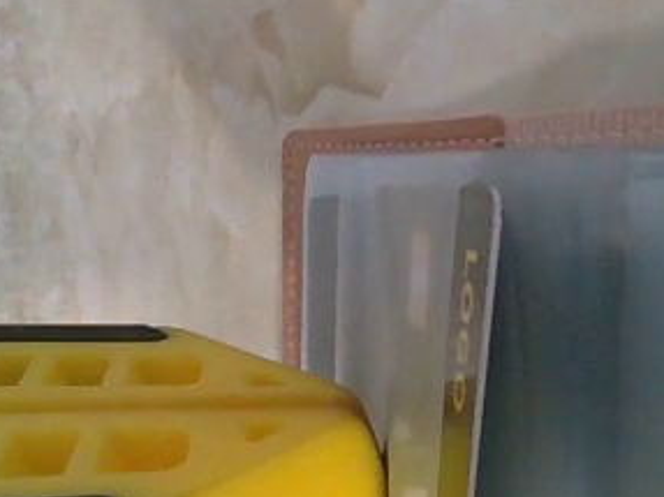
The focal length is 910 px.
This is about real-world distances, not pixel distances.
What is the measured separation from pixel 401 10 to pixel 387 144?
2.0cm

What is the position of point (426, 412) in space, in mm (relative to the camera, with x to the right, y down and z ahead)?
(13, 22, 122)

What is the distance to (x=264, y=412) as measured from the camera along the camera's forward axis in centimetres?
11.7

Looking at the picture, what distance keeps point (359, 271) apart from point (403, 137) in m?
0.02

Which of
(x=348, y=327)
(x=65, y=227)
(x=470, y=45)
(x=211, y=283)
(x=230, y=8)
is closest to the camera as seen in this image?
(x=470, y=45)

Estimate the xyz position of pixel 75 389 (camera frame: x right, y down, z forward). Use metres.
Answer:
(-0.034, 0.019, 0.124)

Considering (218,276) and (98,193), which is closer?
(218,276)

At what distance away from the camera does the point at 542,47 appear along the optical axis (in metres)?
0.11

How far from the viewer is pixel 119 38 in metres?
0.24

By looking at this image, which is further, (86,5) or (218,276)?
(86,5)

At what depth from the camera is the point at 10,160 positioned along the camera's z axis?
366mm

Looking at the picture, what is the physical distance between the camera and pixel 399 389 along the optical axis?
13.1cm

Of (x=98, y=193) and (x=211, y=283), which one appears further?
(x=98, y=193)

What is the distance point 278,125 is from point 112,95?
3.80 inches

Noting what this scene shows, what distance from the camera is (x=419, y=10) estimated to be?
0.13 metres

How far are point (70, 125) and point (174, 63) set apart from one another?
3.56 inches

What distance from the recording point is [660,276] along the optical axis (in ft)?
0.31

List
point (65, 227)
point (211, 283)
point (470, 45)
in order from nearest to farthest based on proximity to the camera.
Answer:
point (470, 45) < point (211, 283) < point (65, 227)

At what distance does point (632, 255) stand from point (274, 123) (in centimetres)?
8.9

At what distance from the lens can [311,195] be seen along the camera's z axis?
0.528 ft

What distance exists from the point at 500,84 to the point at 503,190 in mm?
14

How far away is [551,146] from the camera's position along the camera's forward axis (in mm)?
109

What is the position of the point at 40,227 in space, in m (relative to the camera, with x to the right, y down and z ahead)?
(-0.102, -0.007, 0.334)
